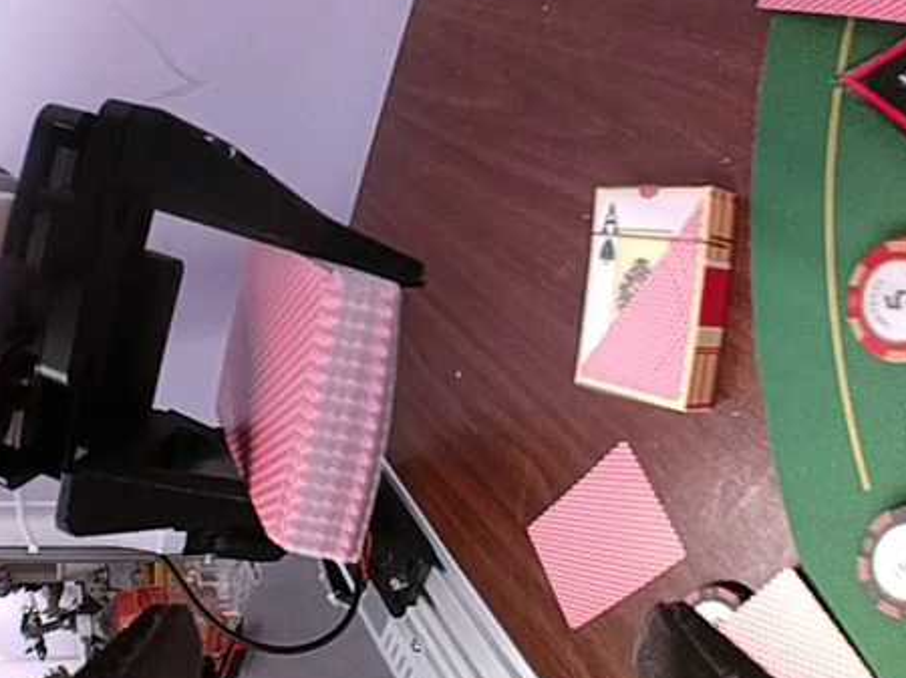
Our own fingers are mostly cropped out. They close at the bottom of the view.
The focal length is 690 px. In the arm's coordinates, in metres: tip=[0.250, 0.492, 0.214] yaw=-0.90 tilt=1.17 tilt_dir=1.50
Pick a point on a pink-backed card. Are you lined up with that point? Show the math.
Pink-backed card: pixel (605, 540)
Spot straight below the gripper: (891, 510)
Offset right in the image ≈ -0.149 m
Offset up in the image ≈ -0.013 m
Image right, in the arm's axes = (cos(yaw), sin(yaw)) = (cos(-0.90), sin(-0.90)) = (0.622, -0.783)
Image up, in the arm's axes = (-sin(yaw), cos(yaw)) = (0.783, 0.622)
Move = offset right · image right + offset up · image up = -0.149 · (0.622, -0.783) + (-0.013) · (0.783, 0.622) = (-0.103, 0.109) m
New position = tip + move = (0.250, 0.492) + (-0.103, 0.109) = (0.147, 0.601) m
Length of the move = √((-0.103)² + 0.109²) = 0.150 m
Lined up (within 0.02 m)? 0.150 ≥ 0.02, so no
